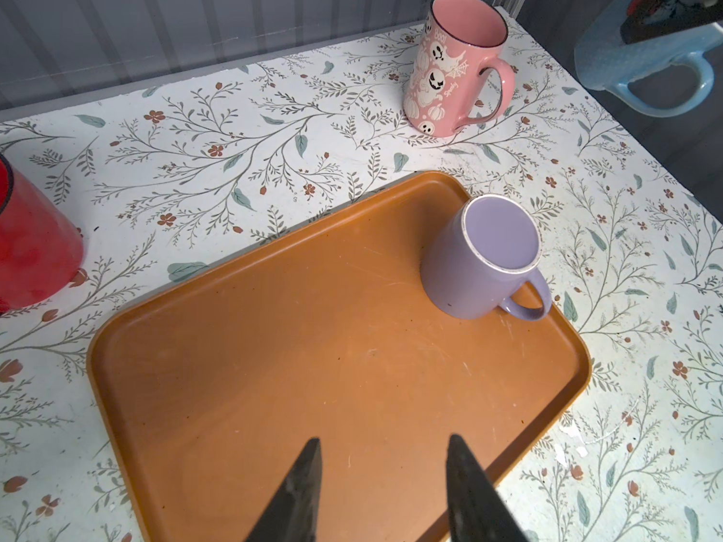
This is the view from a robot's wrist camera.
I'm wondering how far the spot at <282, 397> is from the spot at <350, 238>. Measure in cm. Roughly 15 cm
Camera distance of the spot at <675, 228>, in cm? Roughly 42 cm
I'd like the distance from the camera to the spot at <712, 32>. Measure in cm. Roughly 22 cm
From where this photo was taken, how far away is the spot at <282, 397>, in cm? Roughly 27 cm
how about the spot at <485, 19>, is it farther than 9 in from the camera Yes
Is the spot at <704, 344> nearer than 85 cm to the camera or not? Yes
